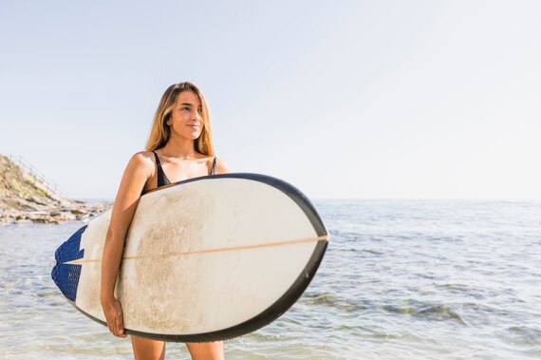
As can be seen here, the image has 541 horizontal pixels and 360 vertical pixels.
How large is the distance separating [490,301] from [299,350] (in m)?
3.74

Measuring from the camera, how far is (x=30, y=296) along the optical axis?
6.58 metres

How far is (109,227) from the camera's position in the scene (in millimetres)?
2166

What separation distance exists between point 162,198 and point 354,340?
134 inches

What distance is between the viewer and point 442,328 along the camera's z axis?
507 centimetres

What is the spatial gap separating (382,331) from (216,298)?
364cm

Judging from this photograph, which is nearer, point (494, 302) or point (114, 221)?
point (114, 221)

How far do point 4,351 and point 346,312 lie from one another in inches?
165

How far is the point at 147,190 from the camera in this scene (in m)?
2.25

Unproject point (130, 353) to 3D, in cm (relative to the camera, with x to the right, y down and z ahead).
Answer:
(-145, 180, 418)

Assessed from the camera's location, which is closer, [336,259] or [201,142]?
[201,142]

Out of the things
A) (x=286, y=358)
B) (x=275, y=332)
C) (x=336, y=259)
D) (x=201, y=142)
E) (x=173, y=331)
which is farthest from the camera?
(x=336, y=259)

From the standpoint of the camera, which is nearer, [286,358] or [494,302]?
[286,358]

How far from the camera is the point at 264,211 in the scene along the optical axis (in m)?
1.90

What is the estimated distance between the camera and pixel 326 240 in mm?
1698

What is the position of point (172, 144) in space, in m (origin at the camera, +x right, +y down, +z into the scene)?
(-0.58, -0.21, 2.37)

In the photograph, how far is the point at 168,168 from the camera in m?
2.29

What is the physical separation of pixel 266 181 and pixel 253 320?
65 cm

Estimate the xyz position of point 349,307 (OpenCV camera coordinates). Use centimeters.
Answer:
(120, 192, 606)

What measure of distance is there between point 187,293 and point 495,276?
8.25 meters

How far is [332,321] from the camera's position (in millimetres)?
5342

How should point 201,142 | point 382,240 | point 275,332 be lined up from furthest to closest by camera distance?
point 382,240 > point 275,332 > point 201,142

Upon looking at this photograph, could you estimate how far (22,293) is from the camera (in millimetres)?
6831
